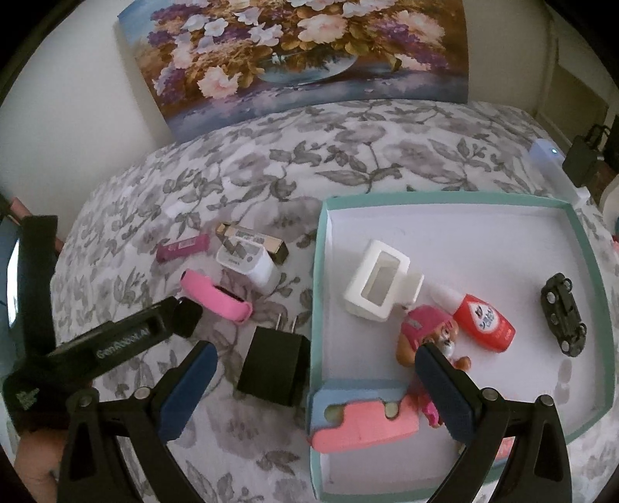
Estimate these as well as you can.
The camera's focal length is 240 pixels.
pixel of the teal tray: (x=317, y=271)
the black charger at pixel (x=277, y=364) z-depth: 151 mm.
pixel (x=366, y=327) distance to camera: 173 mm.
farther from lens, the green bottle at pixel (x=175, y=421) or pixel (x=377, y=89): No green bottle in view.
